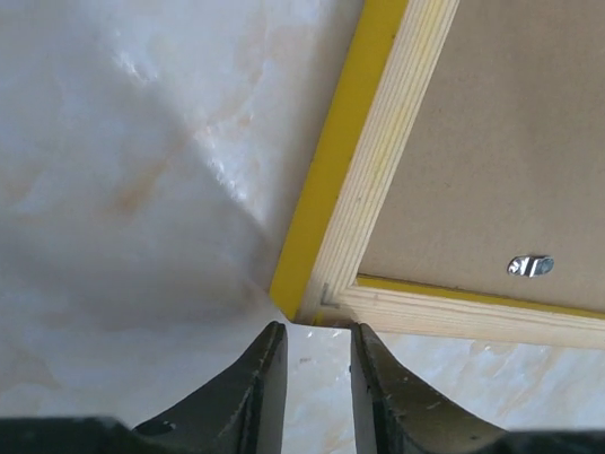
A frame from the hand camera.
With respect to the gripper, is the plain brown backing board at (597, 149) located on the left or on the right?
right
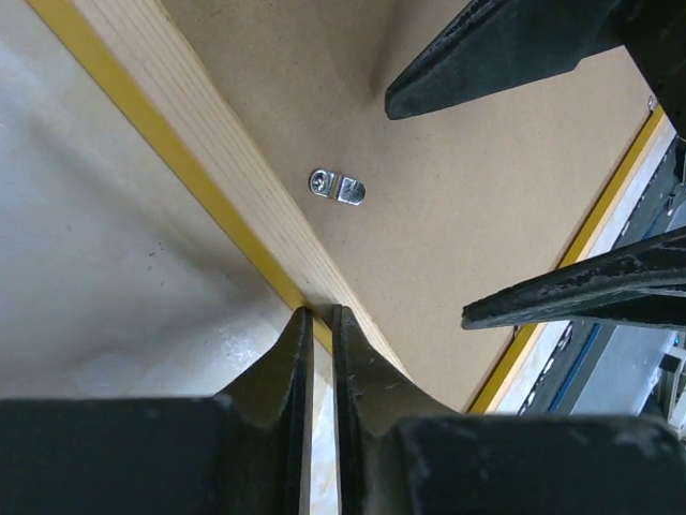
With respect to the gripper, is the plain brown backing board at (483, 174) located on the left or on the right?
right
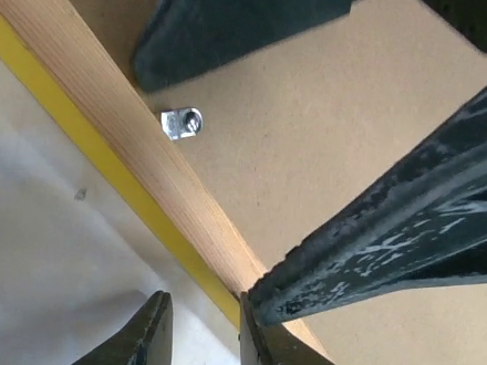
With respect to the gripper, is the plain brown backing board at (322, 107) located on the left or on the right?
right
